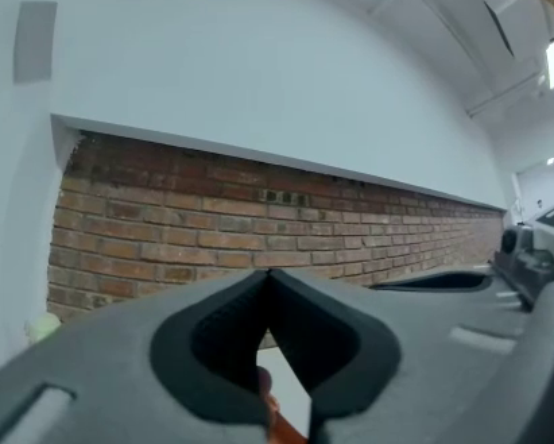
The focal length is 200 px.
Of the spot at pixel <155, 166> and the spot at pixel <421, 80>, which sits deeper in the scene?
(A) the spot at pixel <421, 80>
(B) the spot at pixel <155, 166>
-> (A)
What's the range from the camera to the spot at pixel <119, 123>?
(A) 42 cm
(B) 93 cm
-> (A)
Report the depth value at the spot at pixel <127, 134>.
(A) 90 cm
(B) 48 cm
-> (B)
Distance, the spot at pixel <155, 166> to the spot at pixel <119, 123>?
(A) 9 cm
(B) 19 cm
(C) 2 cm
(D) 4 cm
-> (B)
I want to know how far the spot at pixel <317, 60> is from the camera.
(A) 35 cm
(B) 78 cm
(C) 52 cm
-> (B)
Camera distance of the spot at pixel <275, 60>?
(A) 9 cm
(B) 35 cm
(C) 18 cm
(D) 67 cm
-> (D)
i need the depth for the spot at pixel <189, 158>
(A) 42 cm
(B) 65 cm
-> (B)
